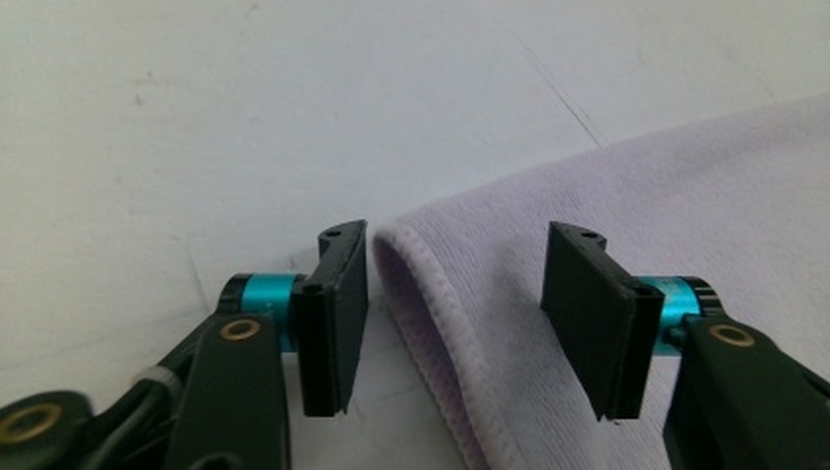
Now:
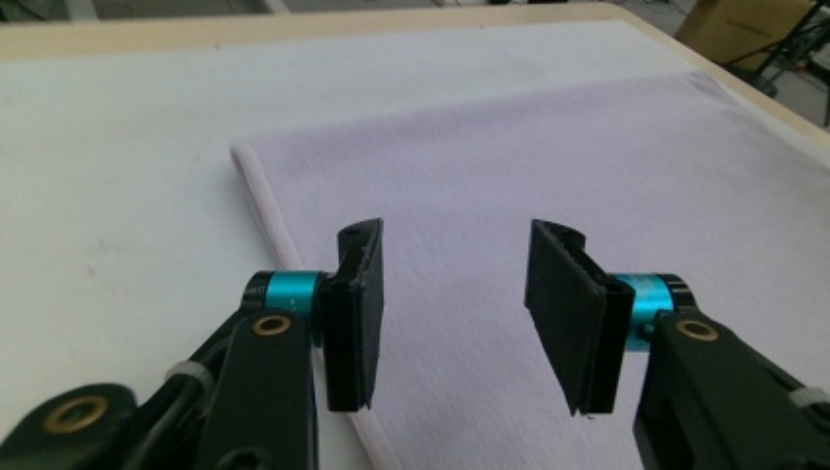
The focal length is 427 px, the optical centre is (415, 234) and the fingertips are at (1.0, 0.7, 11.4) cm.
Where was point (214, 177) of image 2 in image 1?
[274, 28]
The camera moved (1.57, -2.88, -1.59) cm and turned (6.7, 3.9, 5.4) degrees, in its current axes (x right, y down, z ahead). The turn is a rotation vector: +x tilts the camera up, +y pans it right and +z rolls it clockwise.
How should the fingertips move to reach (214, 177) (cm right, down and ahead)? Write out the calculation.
Match in image 1: (274, 28)
Lens distortion: small
Without the rotation = (274, 28) rotated by (-6.7, -3.9, -5.4) degrees = (232, 97)
Shift in y = 97 - 177 = -80 px
Pixels from centre = 97 - 234 = -137 px
Depth = (focal length * move down - pixels from centre * move ahead) / shift = (427 * (-2.88) - (-137) * (-1.59)) / (-80) = (-1229.76 - 217.83) / (-80) = -1447.59 / (-80) = 18.1 cm
Right of the camera = (x - centre x) * depth / focal length = (214 - 415) * 18.1 / 427 = -8.5 cm
Down from the camera = (y - centre y) * depth / focal length = (177 - 234) * 18.1 / 427 = -2.4 cm
From the fingertips = (right, down, depth) - fingertips = (-8.5, -2.4, 18.1) - (1.0, 0.7, 11.4) = (-9.5, -3.1, 6.7) cm
Between the fingers? no
